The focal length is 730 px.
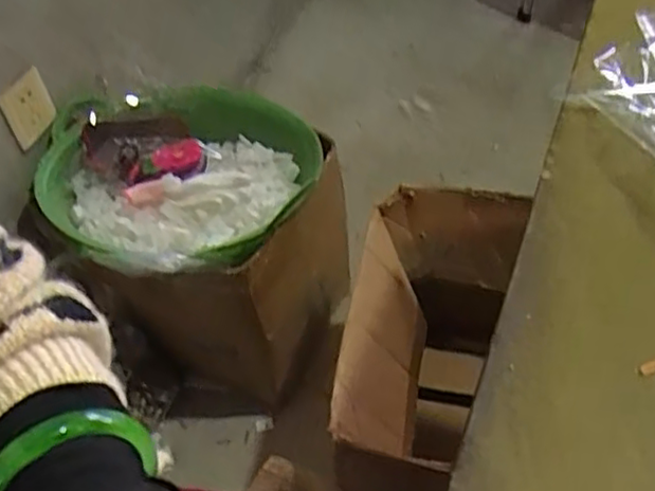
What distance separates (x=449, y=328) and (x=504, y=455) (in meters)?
0.875

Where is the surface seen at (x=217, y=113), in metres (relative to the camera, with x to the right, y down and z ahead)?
(-0.175, -0.209, 1.153)

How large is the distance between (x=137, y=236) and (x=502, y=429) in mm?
739

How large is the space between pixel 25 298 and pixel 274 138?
0.816m

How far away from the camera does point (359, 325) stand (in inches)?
32.99

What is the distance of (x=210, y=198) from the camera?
998 millimetres

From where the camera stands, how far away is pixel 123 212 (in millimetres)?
1035

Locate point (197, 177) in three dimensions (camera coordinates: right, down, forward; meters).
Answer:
(-0.185, -0.097, 1.035)

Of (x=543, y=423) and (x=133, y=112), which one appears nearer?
(x=543, y=423)

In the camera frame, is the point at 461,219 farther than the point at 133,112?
No

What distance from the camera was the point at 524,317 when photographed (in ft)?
1.144

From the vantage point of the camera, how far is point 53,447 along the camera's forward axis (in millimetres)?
265

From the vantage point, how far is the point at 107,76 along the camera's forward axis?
44.43 inches

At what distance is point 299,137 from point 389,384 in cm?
41.3

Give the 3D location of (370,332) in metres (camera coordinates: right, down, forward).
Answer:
(0.052, 0.104, 0.869)

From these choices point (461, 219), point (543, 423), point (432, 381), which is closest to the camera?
point (543, 423)

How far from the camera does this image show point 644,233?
382 mm

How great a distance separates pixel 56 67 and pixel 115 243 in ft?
0.947

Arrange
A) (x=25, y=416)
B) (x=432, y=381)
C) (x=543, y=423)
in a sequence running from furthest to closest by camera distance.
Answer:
(x=432, y=381)
(x=543, y=423)
(x=25, y=416)

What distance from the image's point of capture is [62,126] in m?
1.076

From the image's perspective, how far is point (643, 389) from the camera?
1.052 feet
